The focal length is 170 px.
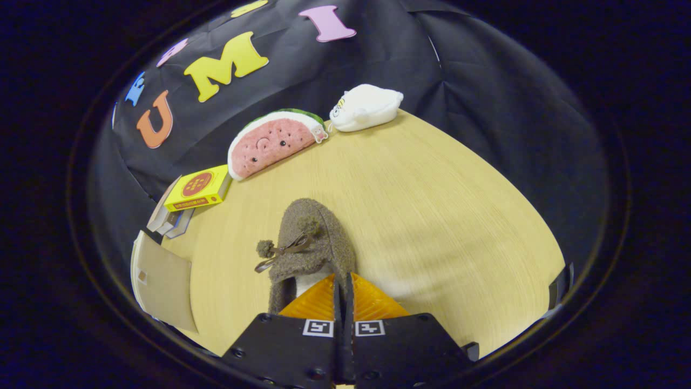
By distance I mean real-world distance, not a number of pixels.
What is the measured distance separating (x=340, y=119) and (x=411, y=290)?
42.8cm

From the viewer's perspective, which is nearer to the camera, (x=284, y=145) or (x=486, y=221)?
(x=486, y=221)

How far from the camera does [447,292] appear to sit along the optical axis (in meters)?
0.139

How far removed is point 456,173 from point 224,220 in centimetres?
51.3

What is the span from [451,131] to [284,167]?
2.455 ft

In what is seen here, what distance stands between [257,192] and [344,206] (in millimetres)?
249

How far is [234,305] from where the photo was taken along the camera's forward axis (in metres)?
0.171

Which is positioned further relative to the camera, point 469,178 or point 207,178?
point 207,178

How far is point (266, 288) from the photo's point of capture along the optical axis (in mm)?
193

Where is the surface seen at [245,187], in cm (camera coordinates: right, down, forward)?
(-30.2, -3.3, 43.3)

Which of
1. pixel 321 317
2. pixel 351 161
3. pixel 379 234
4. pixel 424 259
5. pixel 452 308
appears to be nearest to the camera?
pixel 321 317

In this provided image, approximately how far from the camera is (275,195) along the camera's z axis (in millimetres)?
359

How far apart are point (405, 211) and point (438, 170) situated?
113mm

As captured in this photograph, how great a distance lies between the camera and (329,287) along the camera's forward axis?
0.118m

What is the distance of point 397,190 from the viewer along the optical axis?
0.880ft

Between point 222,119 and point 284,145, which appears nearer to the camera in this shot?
point 284,145

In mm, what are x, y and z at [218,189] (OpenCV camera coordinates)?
(-391, -26, 406)

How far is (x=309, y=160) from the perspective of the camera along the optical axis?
1.394 ft

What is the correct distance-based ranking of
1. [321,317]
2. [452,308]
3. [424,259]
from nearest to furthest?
[321,317], [452,308], [424,259]

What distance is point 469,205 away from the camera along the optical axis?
208 mm

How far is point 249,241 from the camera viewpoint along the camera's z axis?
0.272 meters

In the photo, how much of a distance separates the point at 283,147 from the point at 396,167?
0.300 metres

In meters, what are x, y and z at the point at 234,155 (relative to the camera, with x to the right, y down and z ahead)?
(-0.328, -0.135, 0.398)
